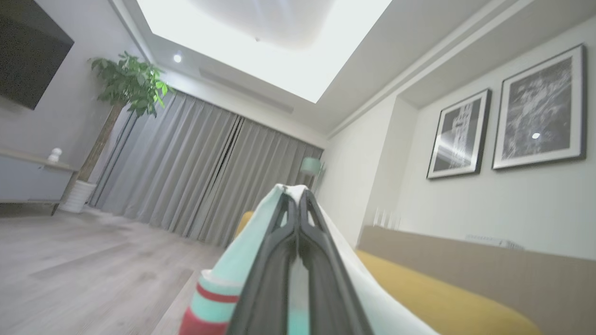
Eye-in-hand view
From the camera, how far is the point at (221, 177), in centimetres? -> Looks like 342.0 centimetres.
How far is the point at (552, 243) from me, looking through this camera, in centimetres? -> 93.3 centimetres or so.
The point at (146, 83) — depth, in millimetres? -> That's 2574 millimetres.
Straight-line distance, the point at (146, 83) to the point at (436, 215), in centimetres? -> Approximately 309.7 centimetres.
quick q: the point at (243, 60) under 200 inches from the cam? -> Yes.
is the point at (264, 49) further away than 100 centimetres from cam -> Yes.
